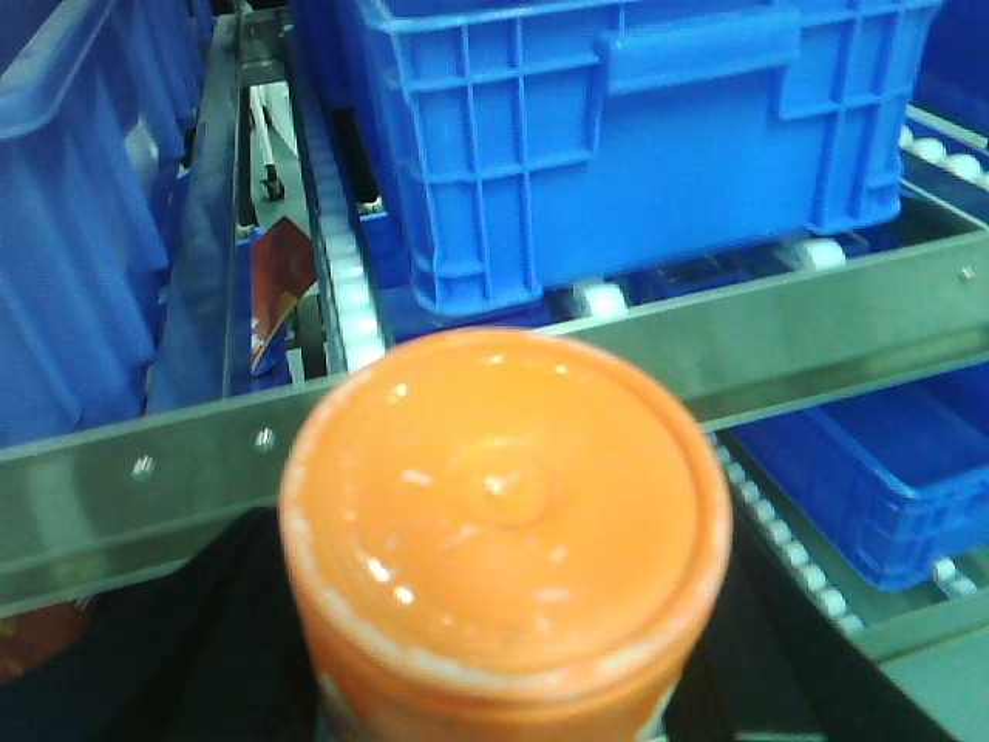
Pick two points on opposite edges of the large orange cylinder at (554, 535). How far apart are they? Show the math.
Real span ≈ 4.9 cm
Opposite edges: (282, 535), (731, 535)
Apparent span = 731 - 282 = 449 px
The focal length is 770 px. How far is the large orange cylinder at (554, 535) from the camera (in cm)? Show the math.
Depth = focal length · real span / apparent span = 770 · 4.9 / 449 = 8.4 cm
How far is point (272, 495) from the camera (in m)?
0.38
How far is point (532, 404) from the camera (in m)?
0.10
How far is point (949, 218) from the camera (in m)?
0.52
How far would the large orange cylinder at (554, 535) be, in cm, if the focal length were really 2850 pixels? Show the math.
Depth = focal length · real span / apparent span = 2850 · 4.9 / 449 = 31.1 cm
